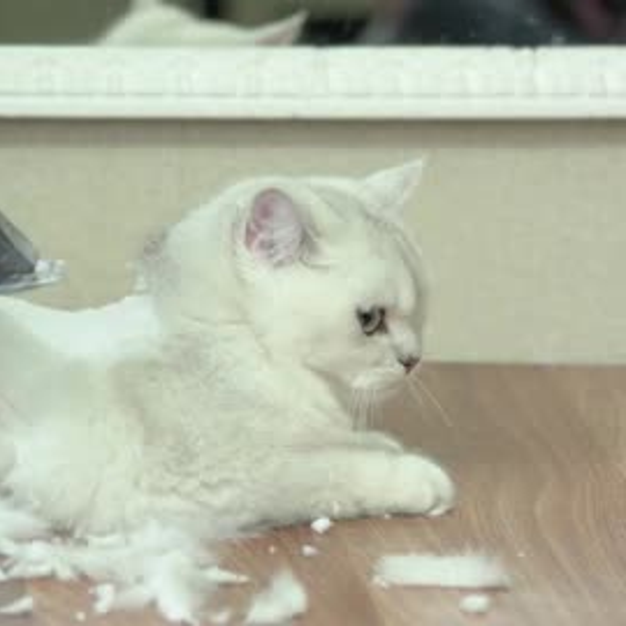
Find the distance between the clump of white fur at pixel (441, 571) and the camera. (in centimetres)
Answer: The depth is 138.6cm.
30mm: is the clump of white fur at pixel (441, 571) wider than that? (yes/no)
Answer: No.
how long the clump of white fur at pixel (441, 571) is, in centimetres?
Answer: Around 5.9cm, longest side.
